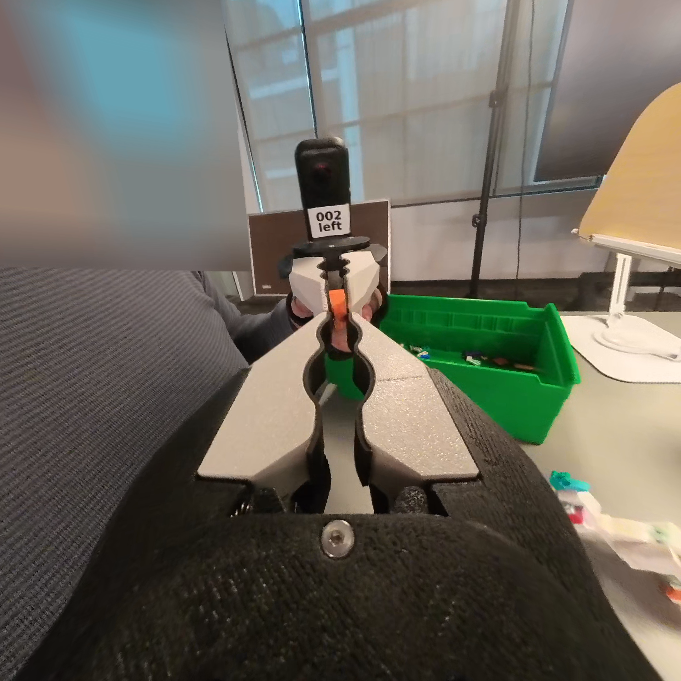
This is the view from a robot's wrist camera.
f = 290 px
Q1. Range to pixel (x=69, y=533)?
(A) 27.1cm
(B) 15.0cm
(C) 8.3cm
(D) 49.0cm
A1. B

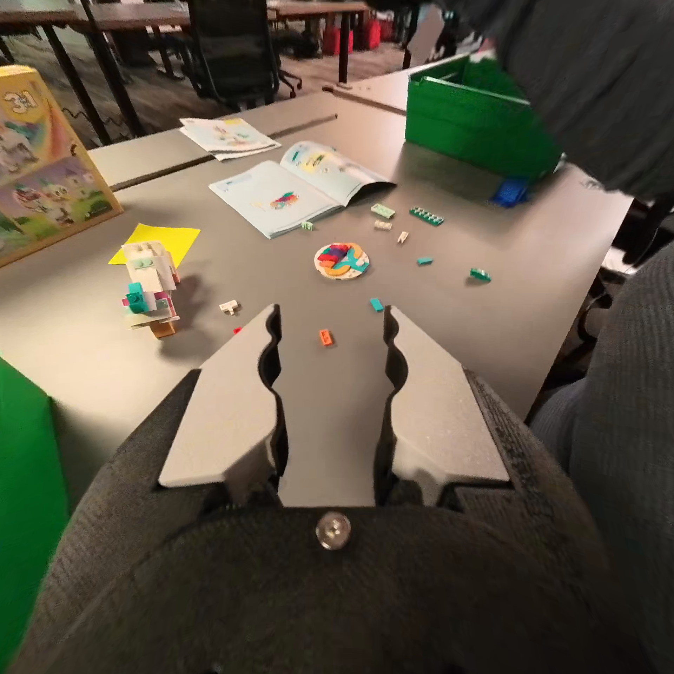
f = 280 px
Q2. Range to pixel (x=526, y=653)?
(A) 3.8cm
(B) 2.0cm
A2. A

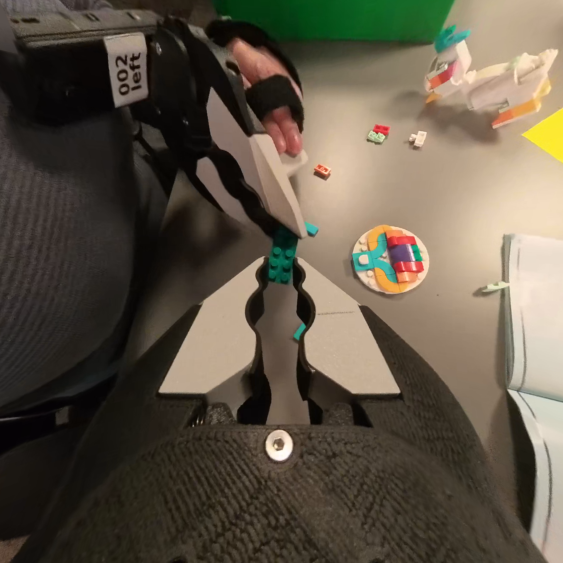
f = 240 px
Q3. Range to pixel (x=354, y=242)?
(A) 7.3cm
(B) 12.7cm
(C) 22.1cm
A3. C

